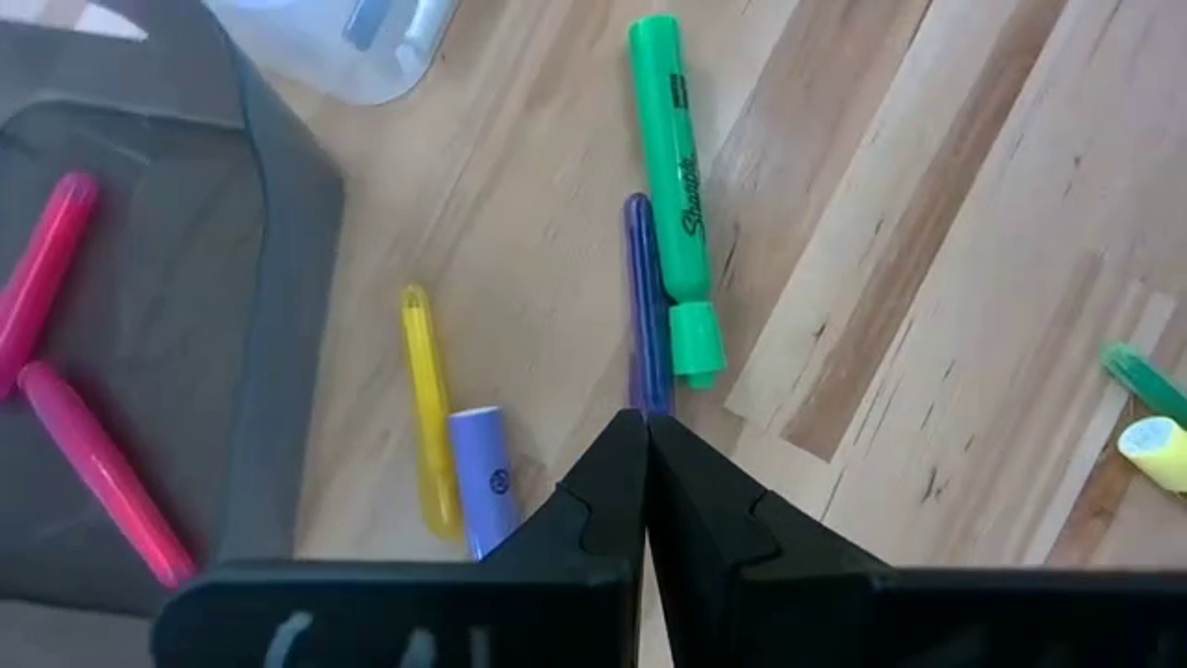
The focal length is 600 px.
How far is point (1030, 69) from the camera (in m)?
0.218
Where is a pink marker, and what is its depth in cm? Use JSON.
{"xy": [80, 436], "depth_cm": 19.7}
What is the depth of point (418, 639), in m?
0.035
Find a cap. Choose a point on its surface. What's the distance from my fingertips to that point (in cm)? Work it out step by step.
Where the fingertips would meet: pixel (654, 447), depth ~ 11.0 cm
Cap: pixel (475, 425), depth ~ 20.0 cm
Ahead = object depth - fingertip depth = 20.0 - 11.0 = 9.0 cm
Right of the fingertips ~ -5.1 cm
Down from the fingertips ~ 0.9 cm
Total distance = sqrt(ahead**2 + right**2 + down**2) = sqrt(9.0**2 + (-5.1)**2 + 0.9**2) = 10.4 cm
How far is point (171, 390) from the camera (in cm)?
20.9
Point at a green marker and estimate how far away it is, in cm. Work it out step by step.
Position in the image: (657, 62)
Edges: (653, 205), (700, 199)
Size in the image = sqrt((700 - 653)**2 + (205 - 199)**2) = 47 px
Physical size ~ 1.6 cm
Depth = focal length * physical size / size in the image = 600 * 1.6 / 47 = 20.4 cm
